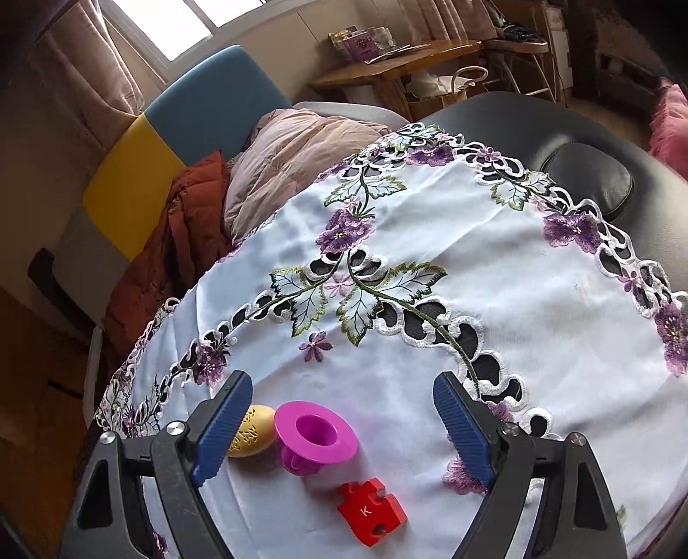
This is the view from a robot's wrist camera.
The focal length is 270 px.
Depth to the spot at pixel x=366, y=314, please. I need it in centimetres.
Its depth is about 21.1 centimetres.
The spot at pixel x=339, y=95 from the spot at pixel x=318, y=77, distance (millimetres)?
142 millimetres or so.
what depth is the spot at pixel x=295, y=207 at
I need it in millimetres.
Maybe 331 millimetres.
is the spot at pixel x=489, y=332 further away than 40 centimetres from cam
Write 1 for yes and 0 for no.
0
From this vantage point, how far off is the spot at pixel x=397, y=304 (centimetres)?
I'd estimate 20.1 centimetres.
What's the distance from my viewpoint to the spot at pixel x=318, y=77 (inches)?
Looks like 31.5 inches.
